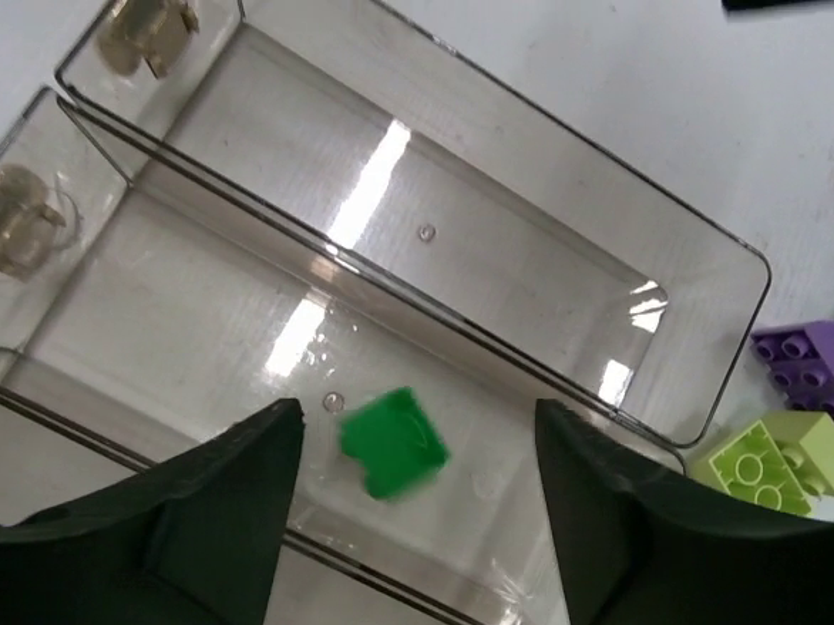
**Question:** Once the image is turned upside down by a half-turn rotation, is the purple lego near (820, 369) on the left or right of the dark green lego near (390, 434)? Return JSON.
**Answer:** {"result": "left"}

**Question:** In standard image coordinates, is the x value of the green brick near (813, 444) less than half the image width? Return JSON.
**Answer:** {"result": "no"}

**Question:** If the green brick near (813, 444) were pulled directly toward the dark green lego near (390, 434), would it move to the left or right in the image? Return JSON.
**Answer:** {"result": "left"}

